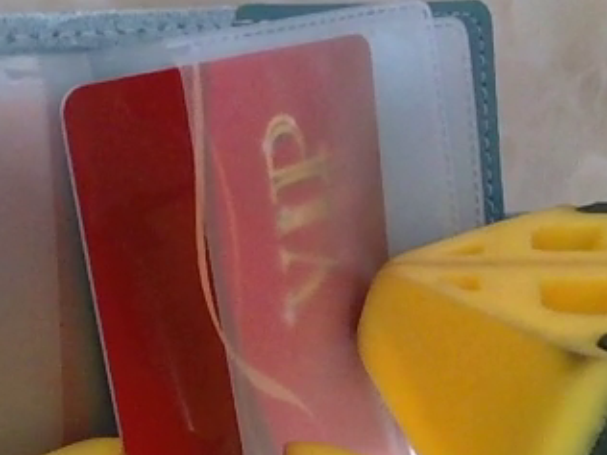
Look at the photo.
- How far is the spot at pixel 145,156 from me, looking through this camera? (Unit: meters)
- ~0.088 m
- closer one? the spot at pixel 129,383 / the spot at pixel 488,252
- the spot at pixel 129,383
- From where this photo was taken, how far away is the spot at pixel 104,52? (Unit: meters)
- ~0.094 m
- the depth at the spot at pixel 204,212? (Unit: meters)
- ~0.094 m
